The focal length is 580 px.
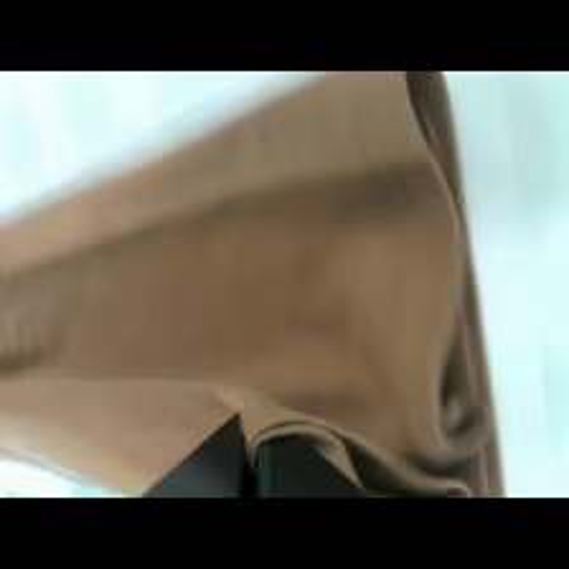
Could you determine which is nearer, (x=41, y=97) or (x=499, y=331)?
(x=499, y=331)

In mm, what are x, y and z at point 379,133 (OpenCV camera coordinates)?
(49, -68, 215)

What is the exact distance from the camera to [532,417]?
20.8cm

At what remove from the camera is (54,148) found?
35.3 cm

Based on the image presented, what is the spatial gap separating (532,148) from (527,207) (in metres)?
0.018

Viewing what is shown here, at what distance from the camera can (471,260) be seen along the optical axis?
207 mm

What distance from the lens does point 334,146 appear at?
226mm

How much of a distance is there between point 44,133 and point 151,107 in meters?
0.101

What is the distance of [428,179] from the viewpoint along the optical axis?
20.9 cm

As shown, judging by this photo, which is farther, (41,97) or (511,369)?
(41,97)

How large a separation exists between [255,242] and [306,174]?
1.54 inches

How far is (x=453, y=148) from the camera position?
0.659 feet

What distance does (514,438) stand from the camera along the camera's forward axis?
0.701 feet

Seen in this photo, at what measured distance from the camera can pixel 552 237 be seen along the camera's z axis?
188mm

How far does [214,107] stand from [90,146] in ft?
0.331

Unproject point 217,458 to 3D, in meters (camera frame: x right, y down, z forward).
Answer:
(-0.008, 0.037, 0.152)

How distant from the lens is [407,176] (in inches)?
8.41

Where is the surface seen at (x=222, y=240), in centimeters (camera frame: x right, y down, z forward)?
(-1.1, -3.5, 26.6)

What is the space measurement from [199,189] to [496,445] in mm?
164
